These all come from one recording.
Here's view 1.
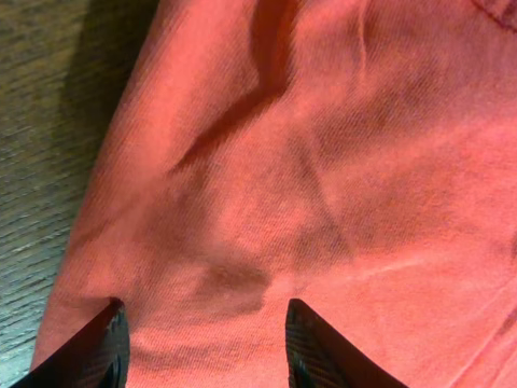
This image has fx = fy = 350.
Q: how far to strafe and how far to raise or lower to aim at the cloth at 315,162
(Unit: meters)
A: 0.030 metres to the right, then 0.038 metres up
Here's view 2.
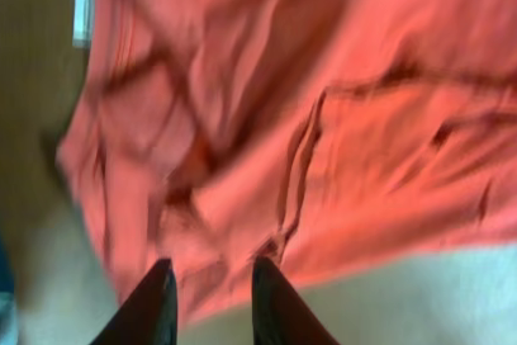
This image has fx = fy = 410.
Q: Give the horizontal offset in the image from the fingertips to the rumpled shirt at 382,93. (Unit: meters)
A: 0.095 metres to the right
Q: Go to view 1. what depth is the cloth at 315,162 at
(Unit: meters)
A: 0.096 metres
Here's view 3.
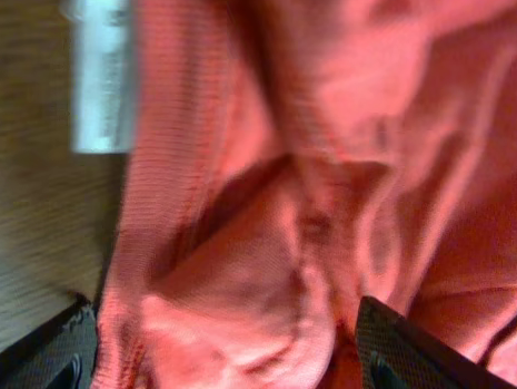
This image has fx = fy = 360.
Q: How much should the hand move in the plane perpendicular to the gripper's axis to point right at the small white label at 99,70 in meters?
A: 0.025 metres to the left, then 0.061 metres up
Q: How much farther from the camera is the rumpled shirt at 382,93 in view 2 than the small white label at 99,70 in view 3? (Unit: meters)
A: 0.162 metres
